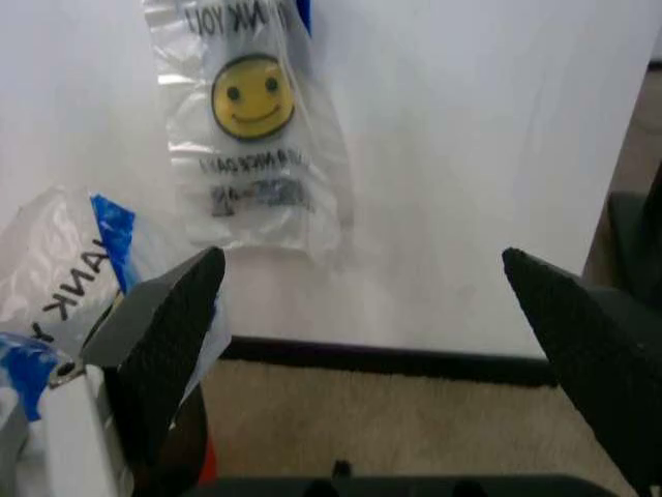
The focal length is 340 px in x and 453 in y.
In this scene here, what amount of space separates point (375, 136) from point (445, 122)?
0.107m

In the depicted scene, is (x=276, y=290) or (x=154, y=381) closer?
(x=154, y=381)

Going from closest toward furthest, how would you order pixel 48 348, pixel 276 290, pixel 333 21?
pixel 48 348
pixel 333 21
pixel 276 290

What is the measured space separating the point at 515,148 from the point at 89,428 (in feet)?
1.922

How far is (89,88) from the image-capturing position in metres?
0.573

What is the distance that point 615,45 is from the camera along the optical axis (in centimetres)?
44.6

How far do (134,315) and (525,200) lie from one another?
23.77 inches

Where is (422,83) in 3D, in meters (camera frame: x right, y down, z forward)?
(0.144, -0.186, 0.498)

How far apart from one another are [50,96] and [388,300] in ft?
2.227

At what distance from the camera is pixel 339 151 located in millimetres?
509

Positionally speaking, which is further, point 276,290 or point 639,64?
point 276,290

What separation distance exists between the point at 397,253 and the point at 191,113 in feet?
1.273

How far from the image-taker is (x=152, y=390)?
7.9 centimetres

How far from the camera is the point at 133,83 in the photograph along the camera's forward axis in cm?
55.7

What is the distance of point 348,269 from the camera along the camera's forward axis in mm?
669

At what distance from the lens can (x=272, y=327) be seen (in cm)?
75.2

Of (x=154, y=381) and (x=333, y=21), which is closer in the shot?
(x=154, y=381)

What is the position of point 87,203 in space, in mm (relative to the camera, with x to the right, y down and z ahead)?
(-269, -40, 376)

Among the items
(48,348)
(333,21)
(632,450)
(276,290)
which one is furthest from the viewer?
(276,290)

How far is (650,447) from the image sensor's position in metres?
0.070

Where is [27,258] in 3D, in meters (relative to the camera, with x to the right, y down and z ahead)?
(-0.323, 0.006, 0.362)

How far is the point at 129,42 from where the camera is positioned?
0.531 m

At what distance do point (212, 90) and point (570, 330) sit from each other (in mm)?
482
